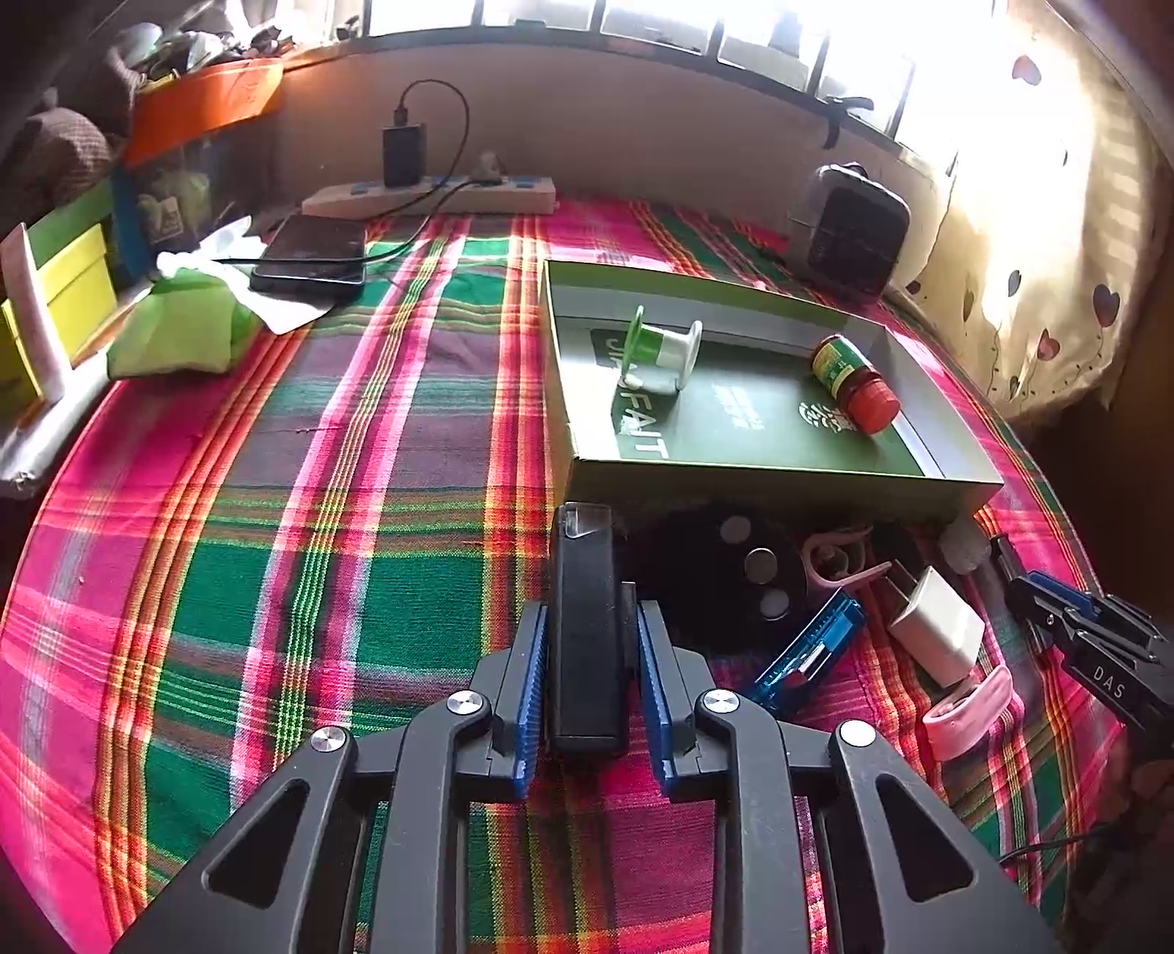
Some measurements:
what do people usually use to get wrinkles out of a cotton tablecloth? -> an iron
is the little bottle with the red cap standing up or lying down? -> lying on its side
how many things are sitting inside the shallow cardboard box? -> two
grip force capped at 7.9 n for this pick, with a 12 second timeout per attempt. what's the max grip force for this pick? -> the grip force is capped at 7.9 n.
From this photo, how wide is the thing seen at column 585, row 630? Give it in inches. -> Approximately 0.7 inches
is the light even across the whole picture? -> no, the window at the top right is blown out while the edges and corners are quite dark.
